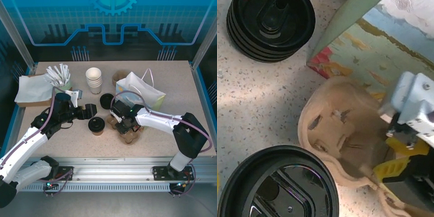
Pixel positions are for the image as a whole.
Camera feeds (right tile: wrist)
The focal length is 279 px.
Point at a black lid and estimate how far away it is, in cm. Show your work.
Location: (278, 202)
Edges: (222, 192), (337, 192)
Size in pixels = 337 - 222 = 115 px
Physical size ≈ 8.3 cm
Depth = focal length · physical size / size in pixels = 279 · 8.3 / 115 = 20.1 cm
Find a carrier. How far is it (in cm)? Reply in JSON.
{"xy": [342, 127], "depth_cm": 34.9}
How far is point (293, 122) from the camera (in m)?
0.321
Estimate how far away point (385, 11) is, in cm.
23.9
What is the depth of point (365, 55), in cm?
29.2
